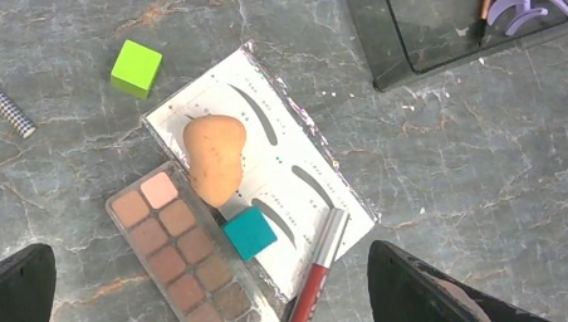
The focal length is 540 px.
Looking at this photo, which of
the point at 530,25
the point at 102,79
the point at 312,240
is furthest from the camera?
the point at 530,25

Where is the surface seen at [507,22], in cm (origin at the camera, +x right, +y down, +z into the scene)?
(16.8, -10.5, 44.2)

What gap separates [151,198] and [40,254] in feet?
0.663

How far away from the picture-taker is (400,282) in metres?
0.126

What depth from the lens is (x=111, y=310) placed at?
0.318 meters

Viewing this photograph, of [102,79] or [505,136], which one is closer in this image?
[102,79]

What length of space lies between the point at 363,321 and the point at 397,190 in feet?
0.307

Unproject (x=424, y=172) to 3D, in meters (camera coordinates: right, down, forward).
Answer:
(0.098, 0.009, 0.402)

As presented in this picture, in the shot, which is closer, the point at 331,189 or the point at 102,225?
the point at 102,225

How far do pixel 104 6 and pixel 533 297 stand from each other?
364 mm

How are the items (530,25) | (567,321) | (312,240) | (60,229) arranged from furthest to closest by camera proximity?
(530,25), (567,321), (312,240), (60,229)

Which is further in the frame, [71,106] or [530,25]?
[530,25]

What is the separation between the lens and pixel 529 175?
430mm

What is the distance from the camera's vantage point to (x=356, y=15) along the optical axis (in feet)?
1.305

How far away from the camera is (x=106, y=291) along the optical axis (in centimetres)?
31.9

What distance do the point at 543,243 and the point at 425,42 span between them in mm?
173

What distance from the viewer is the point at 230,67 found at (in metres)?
0.368

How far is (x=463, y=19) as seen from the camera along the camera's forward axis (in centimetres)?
43.3

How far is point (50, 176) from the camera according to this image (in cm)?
32.0

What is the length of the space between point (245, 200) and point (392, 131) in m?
0.120

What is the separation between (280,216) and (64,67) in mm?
170

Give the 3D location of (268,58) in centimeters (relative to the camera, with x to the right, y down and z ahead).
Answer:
(-1.2, -7.0, 37.9)

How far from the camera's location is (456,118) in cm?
41.8
